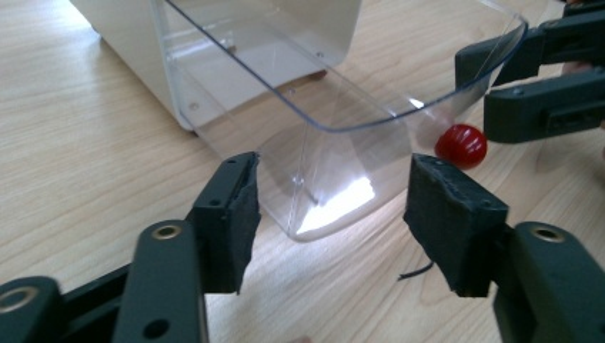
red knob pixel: (463,145)
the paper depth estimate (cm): no paper visible
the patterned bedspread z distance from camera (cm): can't see any patterned bedspread
